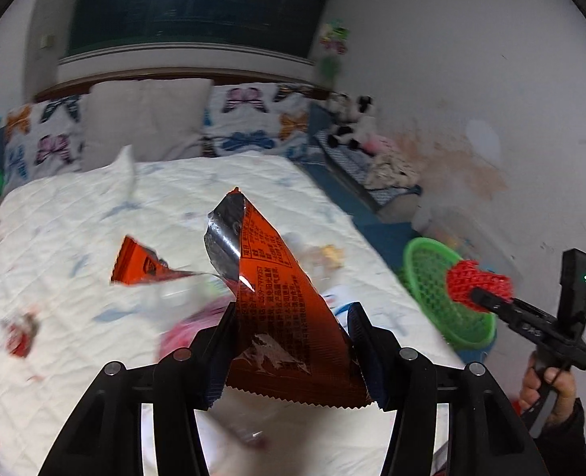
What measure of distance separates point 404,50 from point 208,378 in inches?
63.45

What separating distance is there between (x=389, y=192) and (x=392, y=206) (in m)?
0.069

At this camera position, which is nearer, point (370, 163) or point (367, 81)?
point (370, 163)

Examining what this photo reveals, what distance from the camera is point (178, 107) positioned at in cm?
88.9

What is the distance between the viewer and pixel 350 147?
50.47 inches

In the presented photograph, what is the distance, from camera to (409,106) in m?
1.092

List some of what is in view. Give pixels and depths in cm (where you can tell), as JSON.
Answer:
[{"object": "basket", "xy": [434, 290]}, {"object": "white bed", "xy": [73, 221]}, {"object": "red net", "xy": [476, 282]}, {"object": "orange snack wrapper", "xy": [282, 290], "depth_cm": 10.3}, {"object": "crumpled red-white wrapper", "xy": [21, 334]}]

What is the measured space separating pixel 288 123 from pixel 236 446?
1.276 m

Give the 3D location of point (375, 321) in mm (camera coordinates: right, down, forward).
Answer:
(112, 113, 309)

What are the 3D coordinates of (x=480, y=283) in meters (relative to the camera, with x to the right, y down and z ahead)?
(0.221, 0.051, 0.226)

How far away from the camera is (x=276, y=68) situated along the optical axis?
5.449 ft

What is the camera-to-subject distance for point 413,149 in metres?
1.141

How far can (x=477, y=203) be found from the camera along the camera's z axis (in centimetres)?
86.5

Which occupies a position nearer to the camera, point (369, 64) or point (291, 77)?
point (369, 64)

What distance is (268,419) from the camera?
0.188m

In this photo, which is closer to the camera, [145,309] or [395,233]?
[145,309]

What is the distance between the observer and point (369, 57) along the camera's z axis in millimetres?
1230

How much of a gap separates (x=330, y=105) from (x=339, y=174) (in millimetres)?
436
